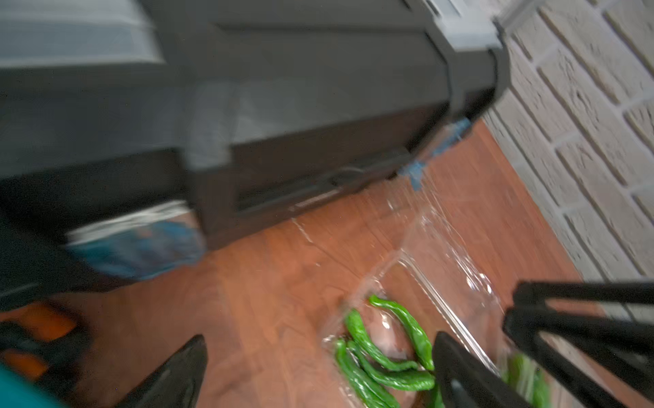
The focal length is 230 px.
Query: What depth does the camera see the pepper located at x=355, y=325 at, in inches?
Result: 10.0
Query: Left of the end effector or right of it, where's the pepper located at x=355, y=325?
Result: right
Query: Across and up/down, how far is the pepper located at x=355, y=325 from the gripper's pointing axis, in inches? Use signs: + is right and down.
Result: [1.4, 5.3]
